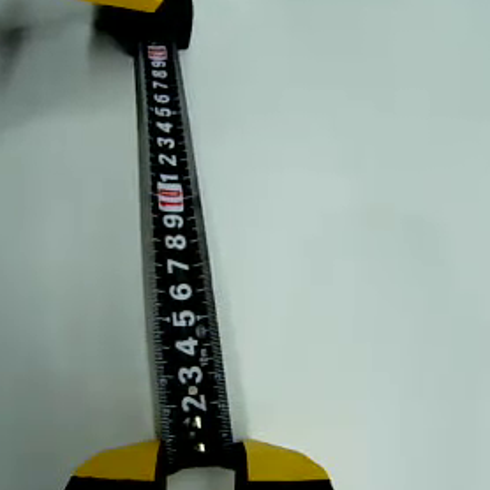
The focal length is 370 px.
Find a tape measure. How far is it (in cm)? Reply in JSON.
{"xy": [194, 432], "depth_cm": 10.7}
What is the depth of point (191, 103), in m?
0.175
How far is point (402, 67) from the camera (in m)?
0.179
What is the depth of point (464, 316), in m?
0.132
